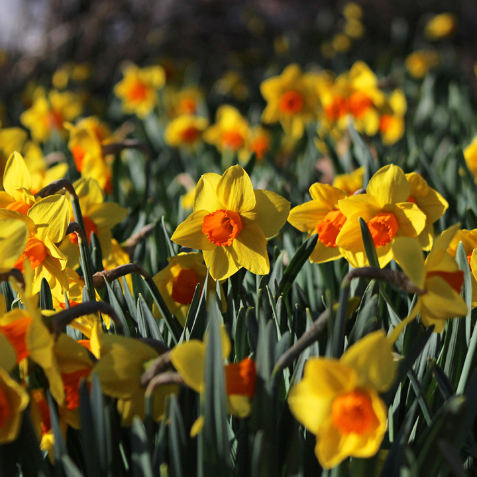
**What distance separates the blossom facing camera at (346, 400) from the camera, in m?**
0.399 meters

**How far does the camera sit from the flower center at (354, 413), in m?**
0.401 meters

**the depth at the yellow petal at (372, 361), in m?**
0.394 meters

**Straight-line distance, the blossom facing camera at (346, 400) to the flower center at (354, 413), in m?**
0.009 meters

**What's the distance to pixel (211, 407) from the camera position, in m?**
0.415 meters

